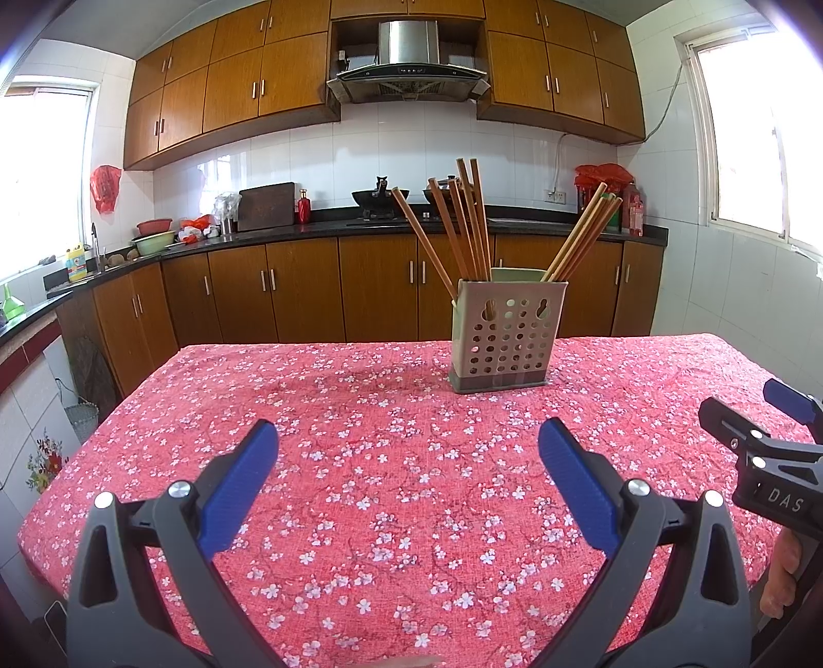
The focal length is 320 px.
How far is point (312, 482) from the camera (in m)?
0.25
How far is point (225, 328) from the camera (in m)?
1.60
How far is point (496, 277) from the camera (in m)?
0.38
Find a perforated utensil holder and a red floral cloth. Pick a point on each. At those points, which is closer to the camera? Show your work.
Perforated utensil holder: pixel (504, 321), depth ~ 35.3 cm
Red floral cloth: pixel (407, 522), depth ~ 21.5 cm
Comparison: 21.5 < 35.3
Answer: red floral cloth
